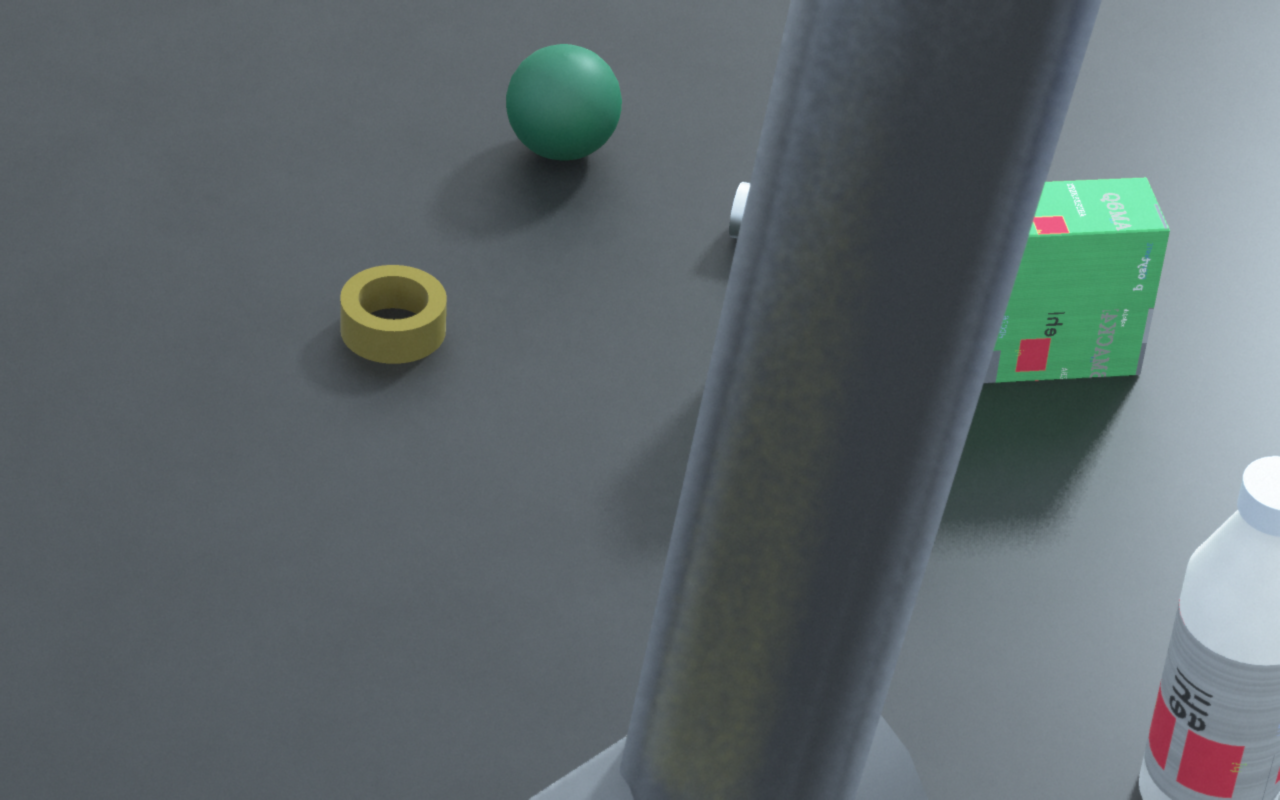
z offset point 1164,738 from point 639,776: 19 cm
camera range to the ball near 563,102: 156 cm
point 520,97 range from camera: 157 cm
point 522,66 observed depth: 158 cm
camera range to point 581,191: 158 cm
